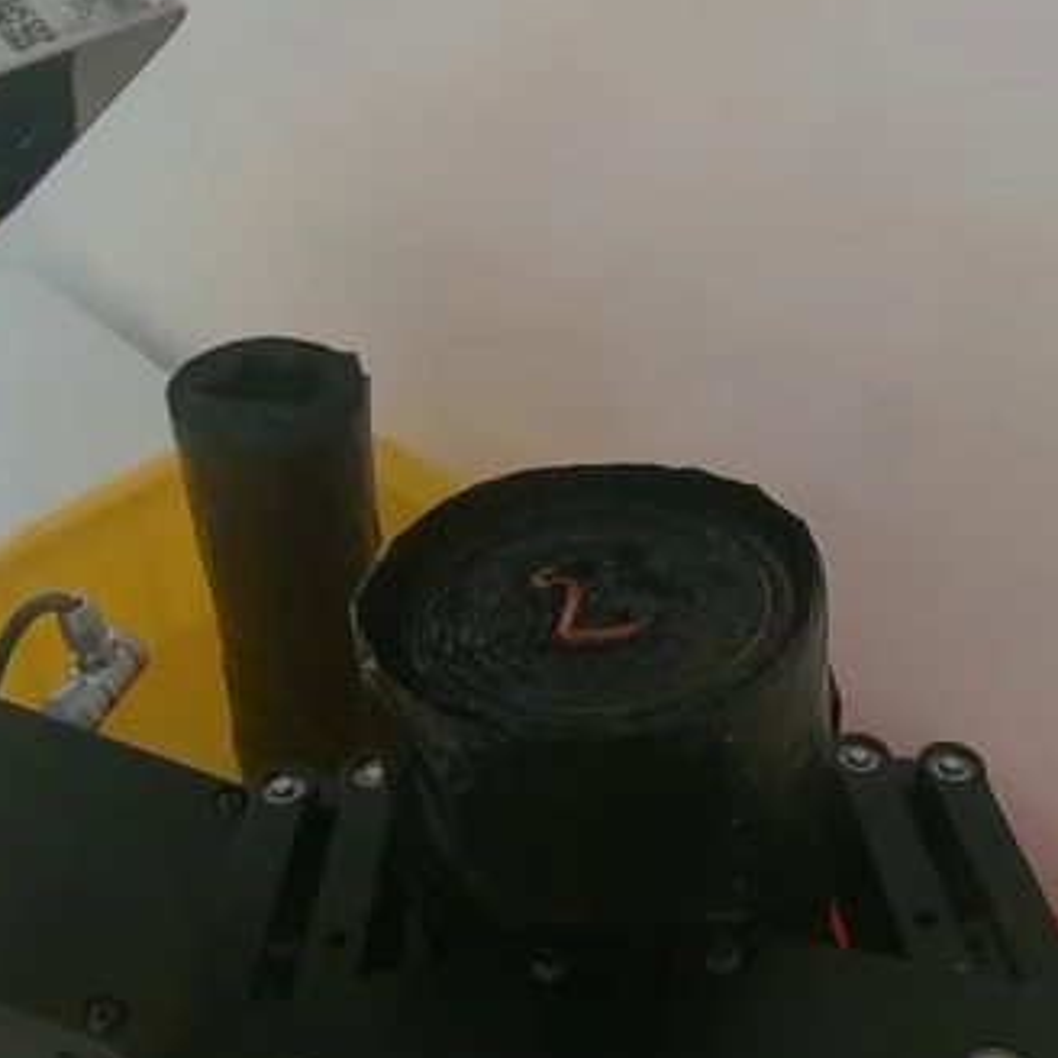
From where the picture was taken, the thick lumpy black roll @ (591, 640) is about 13 cm away.
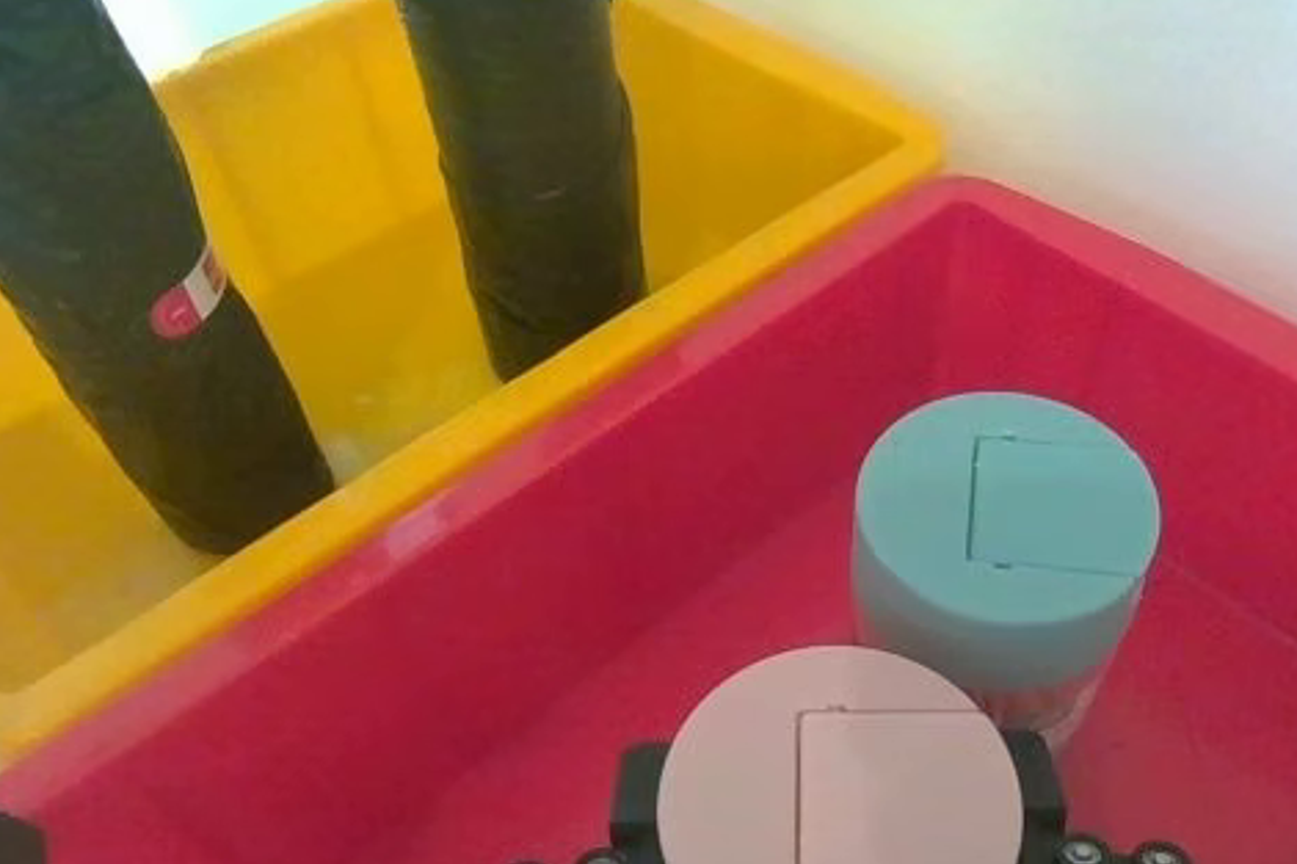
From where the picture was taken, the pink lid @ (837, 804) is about 15 cm away.
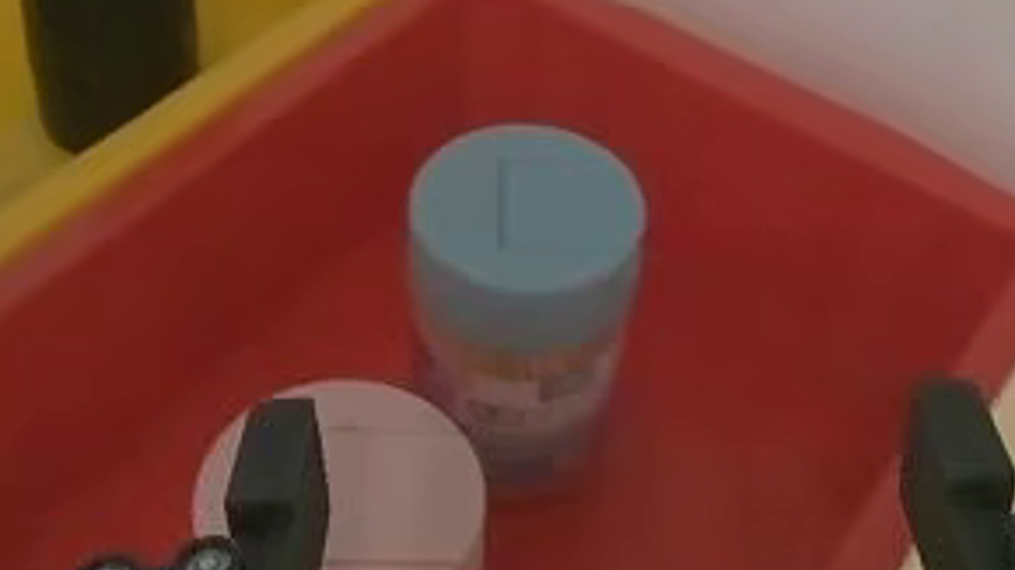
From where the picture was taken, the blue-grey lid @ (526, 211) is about 28 cm away.
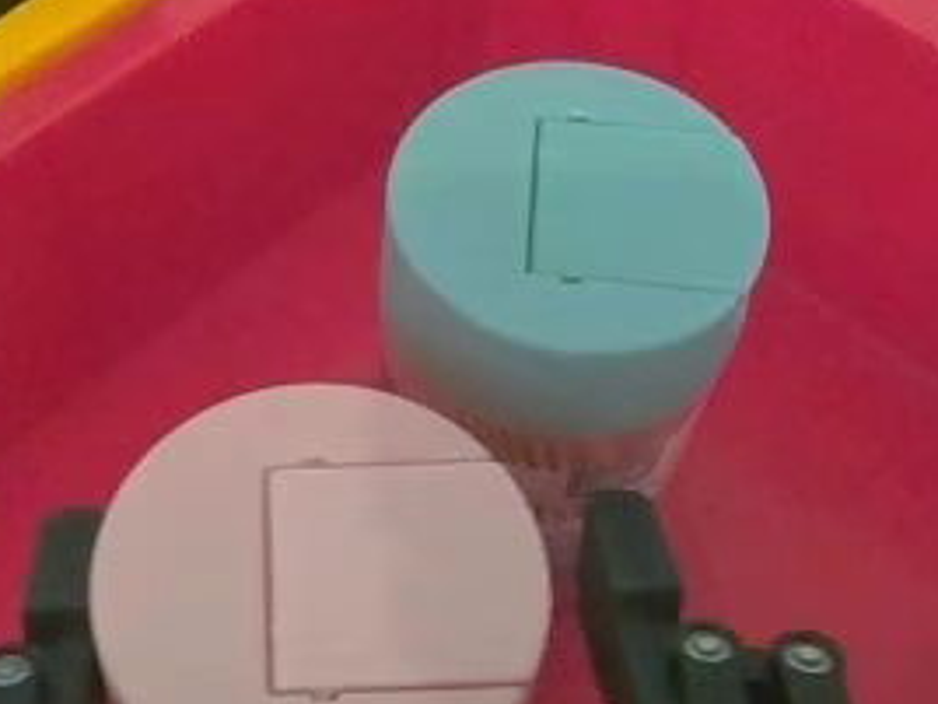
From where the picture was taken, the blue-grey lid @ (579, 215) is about 17 cm away.
